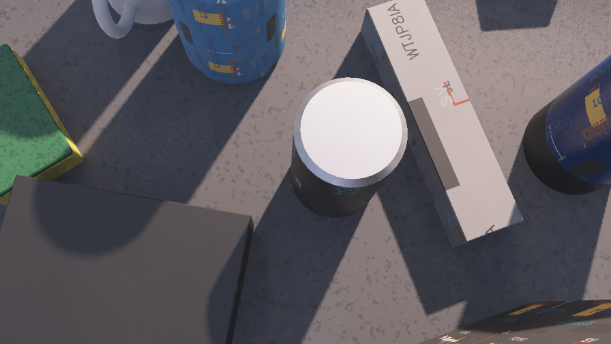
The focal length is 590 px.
In camera coordinates, the box seen at 439,121 has a depth of 42.7 centimeters.
From the camera, pixel 445,83 is more distant than the can seen at 345,145 by 10.3 centimeters.
The picture puts pixel 79,278 at a depth of 38.0 centimeters.
The camera sees pixel 116,3 at a depth of 45.4 centimeters.
Pixel 576,179 appears at a camera distance of 42.0 centimeters.
